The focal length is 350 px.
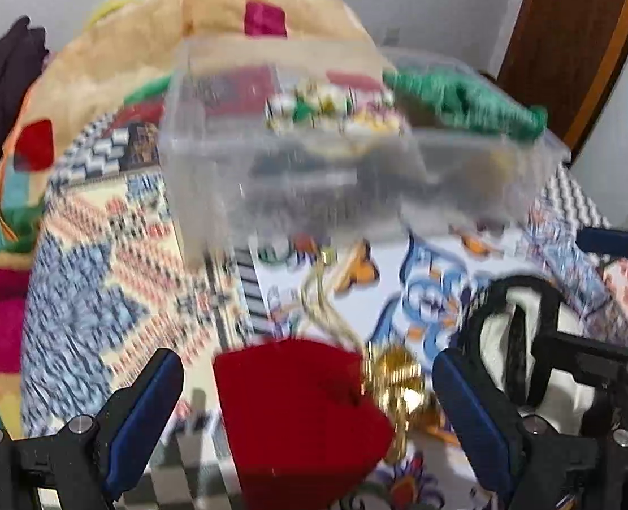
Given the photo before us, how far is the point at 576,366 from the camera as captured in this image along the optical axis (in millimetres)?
103

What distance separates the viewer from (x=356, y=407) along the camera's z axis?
0.118m

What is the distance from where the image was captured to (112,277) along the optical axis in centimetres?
16.8

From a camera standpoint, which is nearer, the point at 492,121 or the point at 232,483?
the point at 232,483

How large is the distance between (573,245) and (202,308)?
0.302 meters

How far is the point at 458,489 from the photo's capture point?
12.0 centimetres

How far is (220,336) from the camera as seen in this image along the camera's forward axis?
0.519 ft

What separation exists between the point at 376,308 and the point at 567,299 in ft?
0.497

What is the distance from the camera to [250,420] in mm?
116

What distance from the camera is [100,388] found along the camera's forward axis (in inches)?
5.11

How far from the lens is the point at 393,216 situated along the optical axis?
20.0 centimetres

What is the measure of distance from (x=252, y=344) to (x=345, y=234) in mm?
85

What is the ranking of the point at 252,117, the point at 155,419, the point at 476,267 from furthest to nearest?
the point at 252,117 → the point at 476,267 → the point at 155,419

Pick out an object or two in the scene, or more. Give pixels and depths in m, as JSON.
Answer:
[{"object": "gold tassel", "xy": [399, 392], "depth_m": 0.122}, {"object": "red pouch", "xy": [297, 426], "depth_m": 0.113}, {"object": "bin", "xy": [354, 176], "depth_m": 0.164}]

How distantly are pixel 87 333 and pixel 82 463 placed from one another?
4.58 inches

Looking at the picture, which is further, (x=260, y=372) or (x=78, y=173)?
(x=78, y=173)

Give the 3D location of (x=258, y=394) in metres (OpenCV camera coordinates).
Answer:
(-0.021, 0.053, 0.124)

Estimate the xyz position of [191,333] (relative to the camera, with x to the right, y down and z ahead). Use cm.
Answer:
(-5.9, 3.8, 15.6)
